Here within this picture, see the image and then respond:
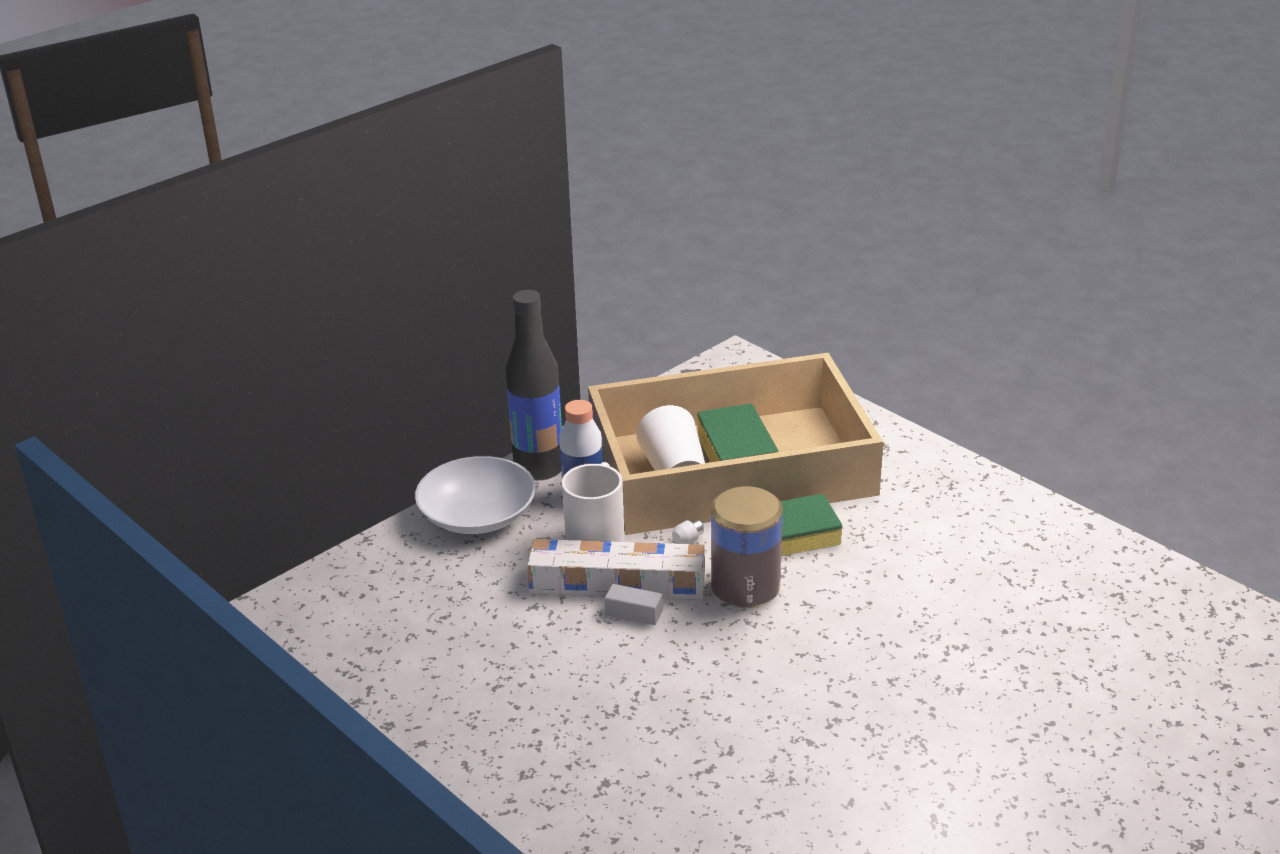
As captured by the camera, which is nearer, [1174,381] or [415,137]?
[415,137]

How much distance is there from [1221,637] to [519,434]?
79.4cm

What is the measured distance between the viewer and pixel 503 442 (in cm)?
248.1

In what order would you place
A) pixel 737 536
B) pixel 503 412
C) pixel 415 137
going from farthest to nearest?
pixel 503 412 → pixel 415 137 → pixel 737 536

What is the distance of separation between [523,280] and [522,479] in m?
0.551

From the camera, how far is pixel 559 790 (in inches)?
60.00

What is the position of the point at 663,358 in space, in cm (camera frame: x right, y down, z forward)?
(5.6, -16.3, 392.4)

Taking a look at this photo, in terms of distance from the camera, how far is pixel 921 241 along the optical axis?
4.388 metres

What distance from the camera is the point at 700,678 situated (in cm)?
164.5

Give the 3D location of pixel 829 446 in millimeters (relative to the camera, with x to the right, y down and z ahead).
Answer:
(213, 22, 1847)

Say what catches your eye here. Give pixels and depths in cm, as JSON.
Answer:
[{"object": "sponge", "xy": [733, 433], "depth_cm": 193.7}, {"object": "block", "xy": [633, 604], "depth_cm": 170.7}]

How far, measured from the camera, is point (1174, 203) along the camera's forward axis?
4537 mm

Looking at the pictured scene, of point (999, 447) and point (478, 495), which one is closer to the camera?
point (478, 495)

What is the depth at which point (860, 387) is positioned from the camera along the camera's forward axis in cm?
379.5

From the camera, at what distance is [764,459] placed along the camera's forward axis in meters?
1.829

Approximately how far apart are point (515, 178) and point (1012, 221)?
249.7 cm

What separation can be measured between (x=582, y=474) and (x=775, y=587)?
9.75 inches

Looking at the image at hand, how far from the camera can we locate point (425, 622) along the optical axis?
1728mm
